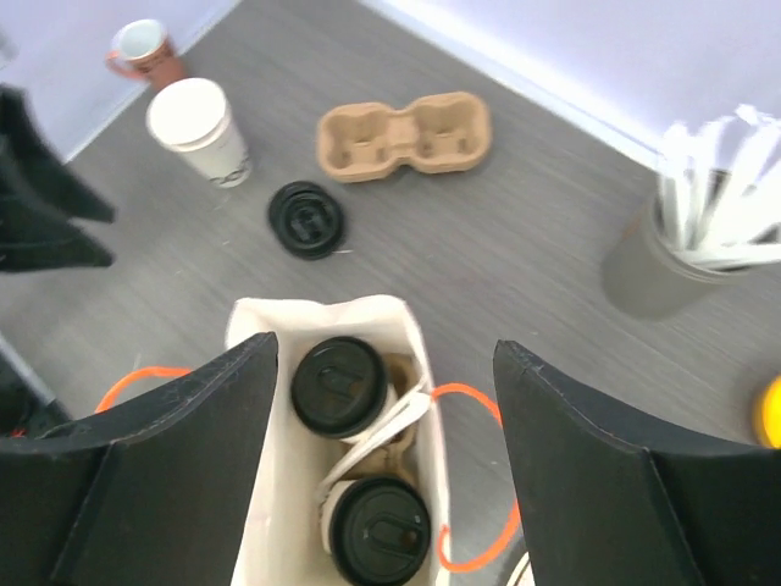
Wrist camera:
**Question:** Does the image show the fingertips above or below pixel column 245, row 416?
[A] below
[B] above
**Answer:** B

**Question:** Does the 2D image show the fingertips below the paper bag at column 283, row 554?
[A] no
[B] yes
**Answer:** A

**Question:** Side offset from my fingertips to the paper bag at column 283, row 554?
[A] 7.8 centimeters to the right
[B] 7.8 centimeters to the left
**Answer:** B

